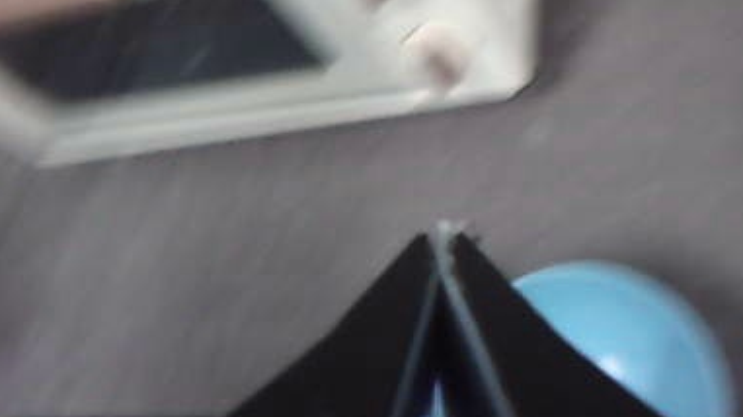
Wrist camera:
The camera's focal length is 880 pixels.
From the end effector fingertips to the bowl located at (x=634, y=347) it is 28.4 centimeters.
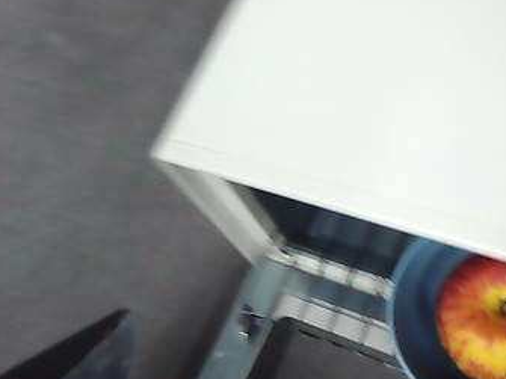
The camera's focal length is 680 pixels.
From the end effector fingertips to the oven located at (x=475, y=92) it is 24.1 centimeters.
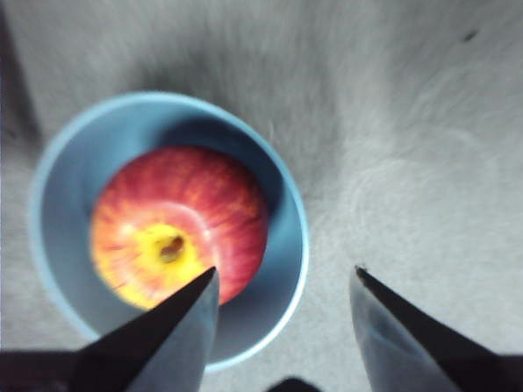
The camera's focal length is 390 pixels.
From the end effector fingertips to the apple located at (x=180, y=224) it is 5.3 centimeters.
